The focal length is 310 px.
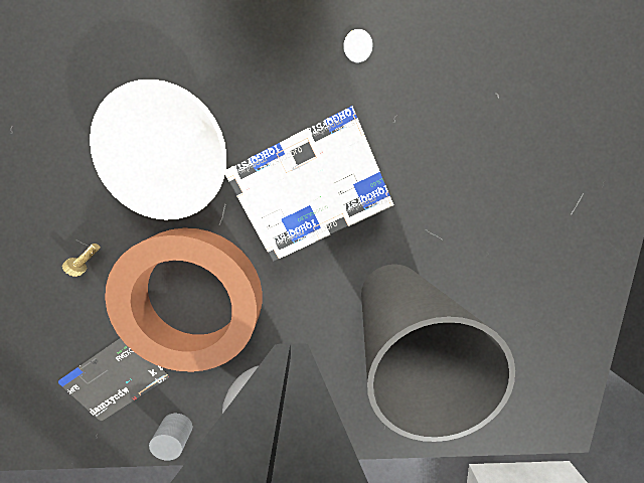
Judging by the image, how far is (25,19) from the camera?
0.201 m

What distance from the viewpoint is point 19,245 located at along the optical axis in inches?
9.50

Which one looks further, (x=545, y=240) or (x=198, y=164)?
(x=545, y=240)

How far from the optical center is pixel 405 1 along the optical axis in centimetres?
20.1

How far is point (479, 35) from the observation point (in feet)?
0.677

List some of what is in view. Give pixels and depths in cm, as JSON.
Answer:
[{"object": "bolt", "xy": [79, 262], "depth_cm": 23.5}, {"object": "card", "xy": [112, 379], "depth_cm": 27.4}, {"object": "coin", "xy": [357, 45], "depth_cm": 20.5}, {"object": "cylinder", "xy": [171, 437], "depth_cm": 26.4}, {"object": "box", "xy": [310, 184], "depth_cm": 20.2}, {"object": "cup", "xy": [430, 360], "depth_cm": 20.9}]

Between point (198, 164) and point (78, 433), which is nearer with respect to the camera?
point (198, 164)

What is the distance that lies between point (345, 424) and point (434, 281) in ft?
0.531

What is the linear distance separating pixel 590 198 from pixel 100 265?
39.0 centimetres

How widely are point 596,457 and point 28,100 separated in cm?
200.5

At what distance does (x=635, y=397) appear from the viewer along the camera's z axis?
1209mm

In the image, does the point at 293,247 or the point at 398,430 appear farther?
the point at 293,247

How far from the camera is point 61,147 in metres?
0.222

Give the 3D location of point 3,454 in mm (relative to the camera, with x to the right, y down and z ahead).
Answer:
(-309, 206, 296)

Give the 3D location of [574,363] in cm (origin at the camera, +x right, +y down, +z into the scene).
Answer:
(22.7, 11.0, 27.5)

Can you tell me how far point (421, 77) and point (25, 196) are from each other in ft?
1.000

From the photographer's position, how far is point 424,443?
29.7cm

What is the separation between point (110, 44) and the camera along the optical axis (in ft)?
0.674
